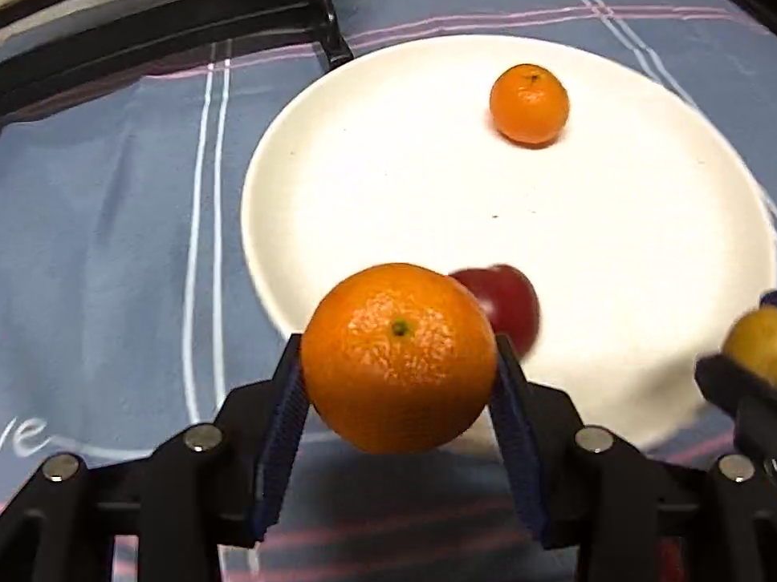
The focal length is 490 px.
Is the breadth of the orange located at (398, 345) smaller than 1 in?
no
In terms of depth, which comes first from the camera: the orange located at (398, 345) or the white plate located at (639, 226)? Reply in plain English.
Of the two, the orange located at (398, 345) and the white plate located at (639, 226), the one nearest the camera is the orange.
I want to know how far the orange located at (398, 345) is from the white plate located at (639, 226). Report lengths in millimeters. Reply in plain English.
In the real scene, the orange located at (398, 345) and the white plate located at (639, 226) are separated by 185 mm, point to point.
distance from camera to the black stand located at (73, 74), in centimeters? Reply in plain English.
Relative to the camera, the black stand located at (73, 74) sits at a depth of 30.2 cm.
